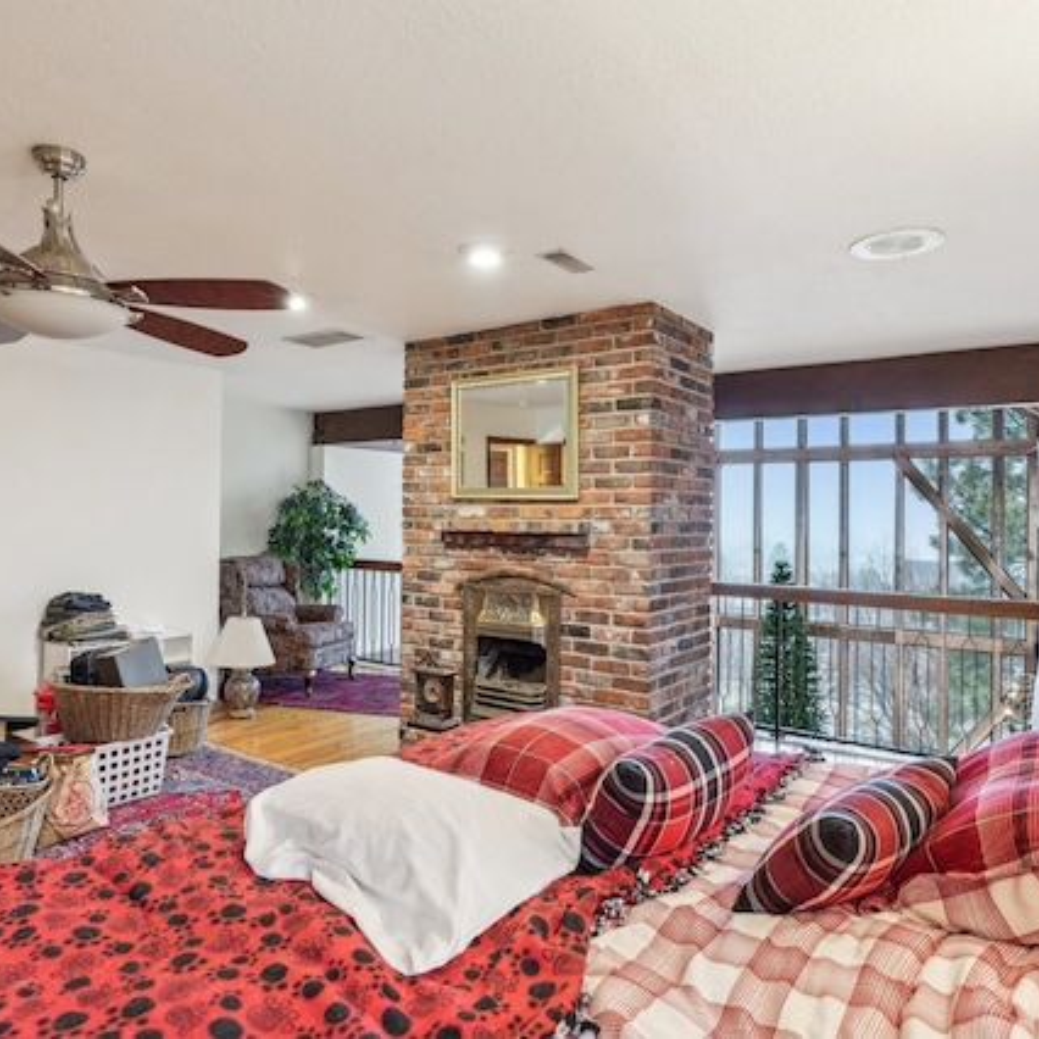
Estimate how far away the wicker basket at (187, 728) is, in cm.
428.5
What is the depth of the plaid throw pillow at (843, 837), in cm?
143.7
